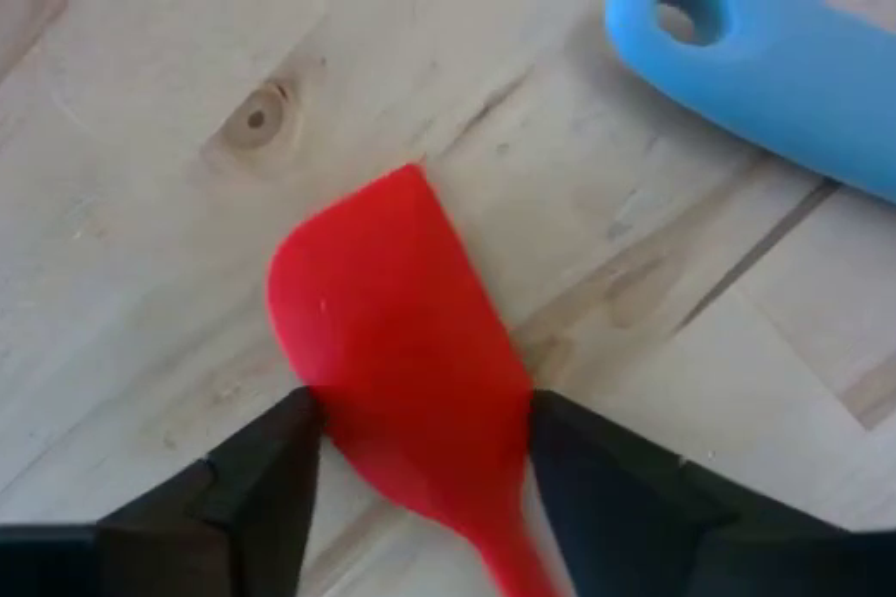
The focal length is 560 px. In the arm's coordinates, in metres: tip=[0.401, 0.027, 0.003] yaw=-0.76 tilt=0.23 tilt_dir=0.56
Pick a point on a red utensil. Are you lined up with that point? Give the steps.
Red utensil: at (392, 334)
Going straight down, the gripper lands at: (427, 412)
Gap right in the picture: about -0.008 m
Gap up in the picture: about 0.019 m
Picture right, in the arm's axes = (cos(yaw), sin(yaw)) = (cos(-0.76), sin(-0.76)) = (0.725, -0.689)
Picture up, in the arm's axes = (-sin(yaw), cos(yaw)) = (0.689, 0.725)
Move = gap right * picture right + gap up * picture up = -0.008 * (0.725, -0.689) + 0.019 * (0.689, 0.725) = (0.007, 0.019) m
Goal = tip + move = (0.401, 0.027) + (0.007, 0.019) = (0.408, 0.046) m
Distance to move = sqrt(0.007^2 + 0.019^2) = 0.02025 m
Lined up (within 0.02 m)? 0.02025 >= 0.02, so no
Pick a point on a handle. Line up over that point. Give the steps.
Handle: at (503, 542)
Going straight down, the gripper lands at: (427, 412)
Gap right in the picture: about 0.012 m
Gap up in the picture: about -0.019 m
Picture right, in the arm's axes = (cos(yaw), sin(yaw)) = (cos(-0.76), sin(-0.76)) = (0.725, -0.689)
Picture up, in the arm's axes = (-sin(yaw), cos(yaw)) = (0.689, 0.725)
Move = gap right * picture right + gap up * picture up = 0.012 * (0.725, -0.689) + (-0.019) * (0.689, 0.725) = (-0.004, -0.022) m
Goal = tip + move = (0.401, 0.027) + (-0.004, -0.022) = (0.397, 0.005) m
Distance to move = sqrt((-0.004)^2 + (-0.022)^2) = 0.022 m
Lined up already (within 0.02 m)? 0.022 >= 0.02, so no
